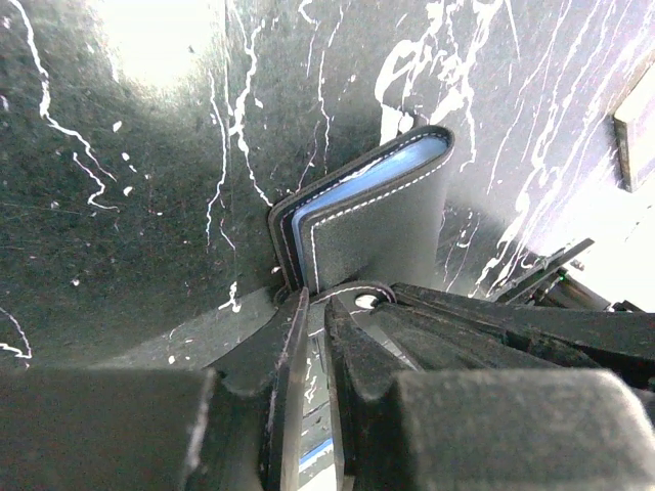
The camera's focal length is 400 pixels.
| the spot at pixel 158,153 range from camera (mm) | 100 |
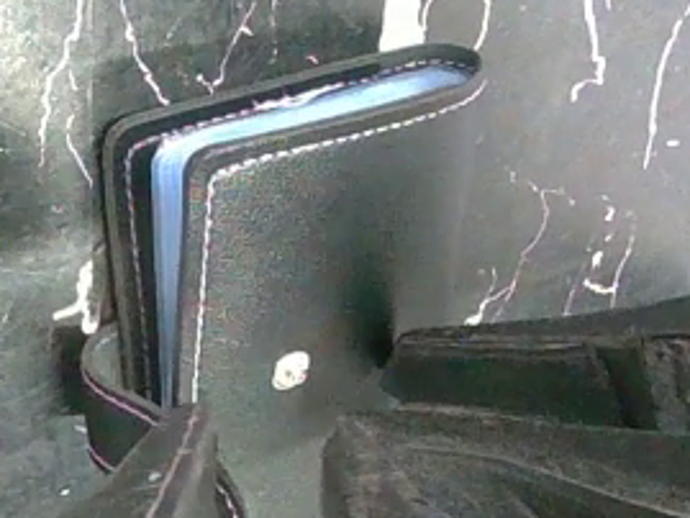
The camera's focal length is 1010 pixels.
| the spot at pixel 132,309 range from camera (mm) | 178 |
